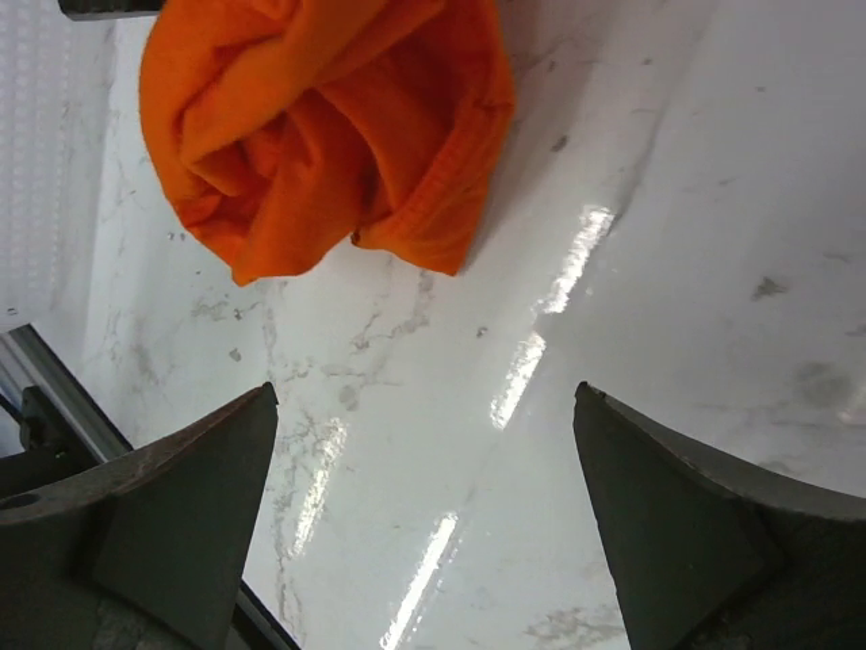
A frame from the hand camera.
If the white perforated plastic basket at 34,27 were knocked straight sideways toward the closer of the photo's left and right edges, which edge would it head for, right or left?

left

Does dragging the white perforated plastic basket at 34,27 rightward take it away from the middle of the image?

no

